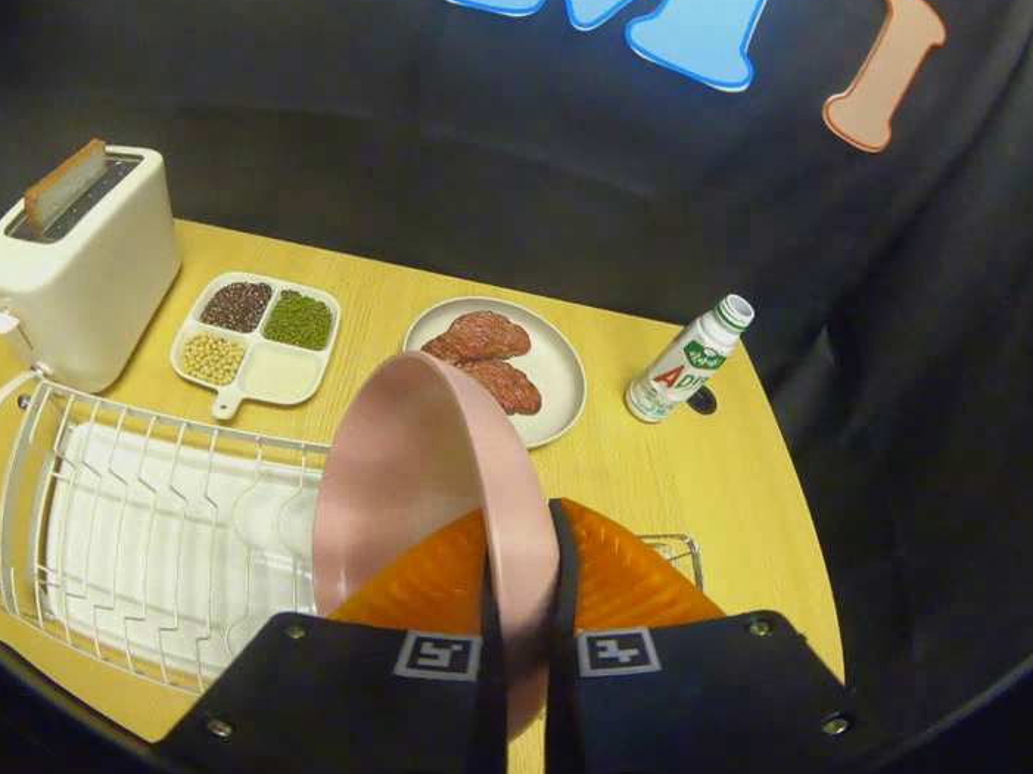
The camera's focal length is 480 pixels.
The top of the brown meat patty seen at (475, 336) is 2.8 centimetres above the work surface.
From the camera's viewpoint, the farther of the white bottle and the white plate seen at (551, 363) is the white plate.
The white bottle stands 19.3 centimetres high.
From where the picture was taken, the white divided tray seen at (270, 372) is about 40.7 centimetres away.
